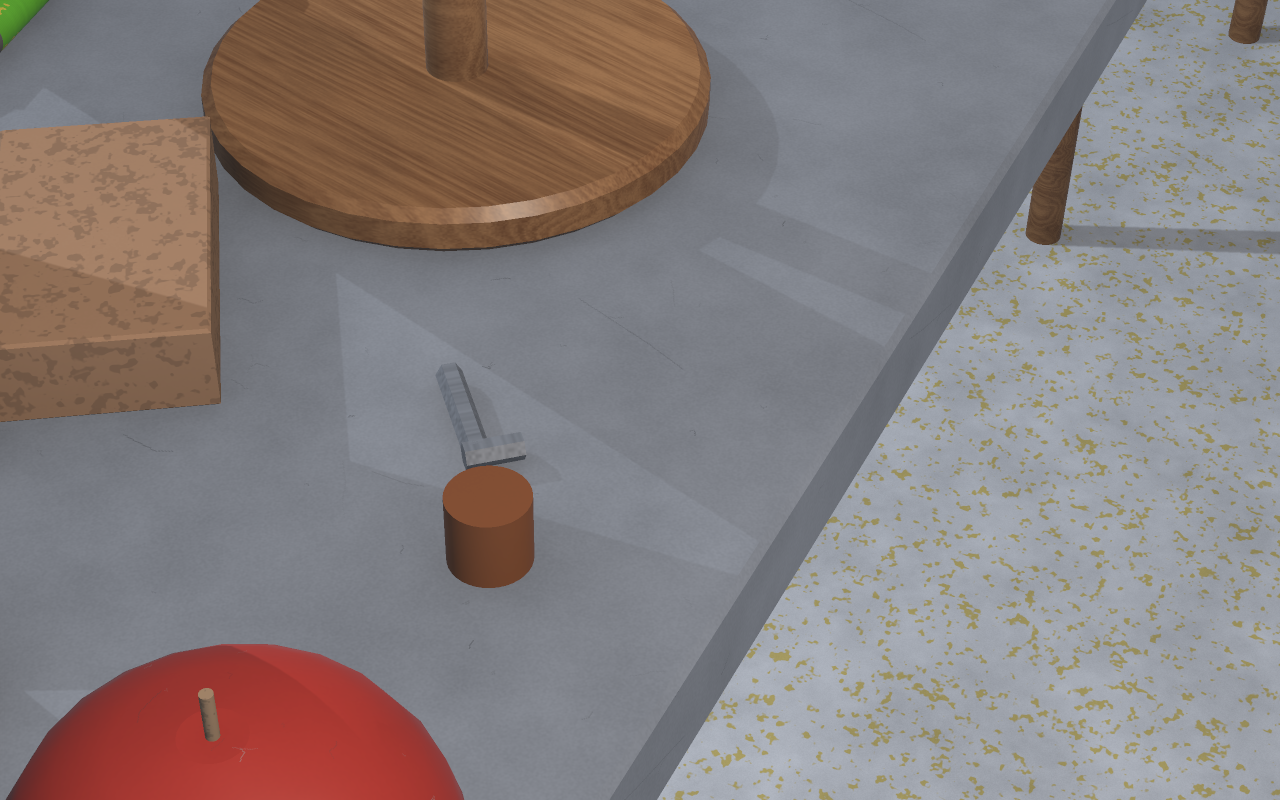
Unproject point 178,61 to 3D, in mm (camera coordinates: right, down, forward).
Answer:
(-136, -100, 666)

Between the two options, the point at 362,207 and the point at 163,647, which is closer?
the point at 163,647

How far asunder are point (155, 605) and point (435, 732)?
0.241 ft

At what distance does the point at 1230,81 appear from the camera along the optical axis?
199.2 centimetres

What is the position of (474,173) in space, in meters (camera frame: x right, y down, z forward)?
(-0.044, -0.060, 0.601)

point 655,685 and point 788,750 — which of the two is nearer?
point 655,685

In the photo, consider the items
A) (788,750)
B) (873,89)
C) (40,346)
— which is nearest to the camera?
(40,346)

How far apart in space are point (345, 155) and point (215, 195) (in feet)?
0.119

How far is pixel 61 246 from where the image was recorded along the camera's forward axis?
55.8 centimetres

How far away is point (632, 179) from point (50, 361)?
163mm

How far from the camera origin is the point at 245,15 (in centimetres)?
66.0

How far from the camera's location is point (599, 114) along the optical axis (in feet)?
2.045

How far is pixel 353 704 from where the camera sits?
38.3cm

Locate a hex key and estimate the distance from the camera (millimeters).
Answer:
[472,424], 537 millimeters

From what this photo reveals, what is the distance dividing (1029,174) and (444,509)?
0.246m

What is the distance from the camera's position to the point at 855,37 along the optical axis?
26.86 inches

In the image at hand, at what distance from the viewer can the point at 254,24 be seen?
2.153 ft

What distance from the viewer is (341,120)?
0.619m
